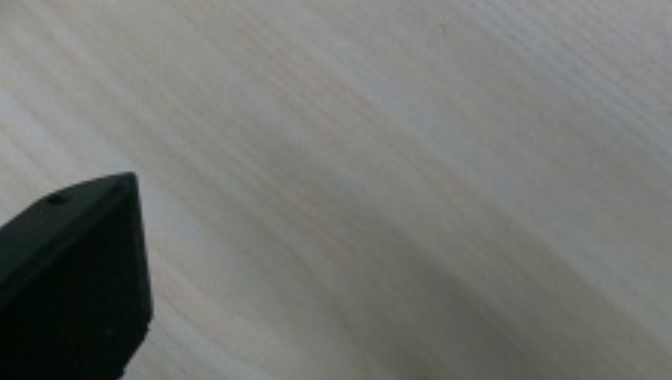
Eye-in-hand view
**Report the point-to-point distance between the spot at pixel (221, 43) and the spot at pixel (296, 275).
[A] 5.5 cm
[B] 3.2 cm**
[A]

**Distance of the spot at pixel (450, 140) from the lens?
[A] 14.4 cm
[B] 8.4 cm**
[A]

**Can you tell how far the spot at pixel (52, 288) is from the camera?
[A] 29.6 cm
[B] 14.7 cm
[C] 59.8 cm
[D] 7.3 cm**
[D]

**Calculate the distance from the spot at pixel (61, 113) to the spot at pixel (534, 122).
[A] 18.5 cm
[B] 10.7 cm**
[B]

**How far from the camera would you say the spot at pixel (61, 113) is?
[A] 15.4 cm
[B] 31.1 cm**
[A]

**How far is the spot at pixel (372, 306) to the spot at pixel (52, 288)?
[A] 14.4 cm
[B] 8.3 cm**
[B]

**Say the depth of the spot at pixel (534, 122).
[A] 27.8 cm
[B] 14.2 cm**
[B]

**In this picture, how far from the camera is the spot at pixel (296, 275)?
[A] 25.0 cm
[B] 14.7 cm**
[B]

